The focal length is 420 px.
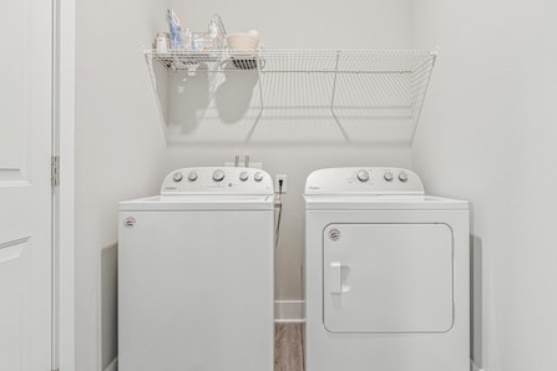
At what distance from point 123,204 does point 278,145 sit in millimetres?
1170

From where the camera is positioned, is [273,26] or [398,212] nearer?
[398,212]

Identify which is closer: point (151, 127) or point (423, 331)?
point (423, 331)

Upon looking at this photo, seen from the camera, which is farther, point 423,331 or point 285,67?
point 285,67

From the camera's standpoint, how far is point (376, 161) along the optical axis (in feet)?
8.67

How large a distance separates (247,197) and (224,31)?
1012mm

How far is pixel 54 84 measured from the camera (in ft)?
4.43

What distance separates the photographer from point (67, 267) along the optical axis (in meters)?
1.43

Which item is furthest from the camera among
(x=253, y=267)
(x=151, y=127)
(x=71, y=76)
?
(x=151, y=127)

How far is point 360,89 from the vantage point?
8.64ft

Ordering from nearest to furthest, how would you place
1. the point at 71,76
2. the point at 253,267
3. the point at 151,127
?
the point at 71,76
the point at 253,267
the point at 151,127

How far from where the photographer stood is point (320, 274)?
1.72 meters

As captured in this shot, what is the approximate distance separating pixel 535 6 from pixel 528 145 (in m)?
0.43

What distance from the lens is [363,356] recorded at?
5.62 ft

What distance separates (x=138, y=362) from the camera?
1716 millimetres

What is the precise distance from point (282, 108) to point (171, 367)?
1574mm

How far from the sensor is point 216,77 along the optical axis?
263cm

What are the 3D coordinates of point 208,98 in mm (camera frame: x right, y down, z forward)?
(-433, -543, 2639)

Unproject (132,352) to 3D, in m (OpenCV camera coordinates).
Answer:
(-0.57, 0.65, 1.71)

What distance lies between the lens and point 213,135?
264 cm

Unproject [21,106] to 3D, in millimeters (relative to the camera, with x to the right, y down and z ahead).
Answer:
(-717, -223, 1205)

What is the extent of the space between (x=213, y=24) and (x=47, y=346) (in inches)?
68.5

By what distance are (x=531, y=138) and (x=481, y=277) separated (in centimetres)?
64
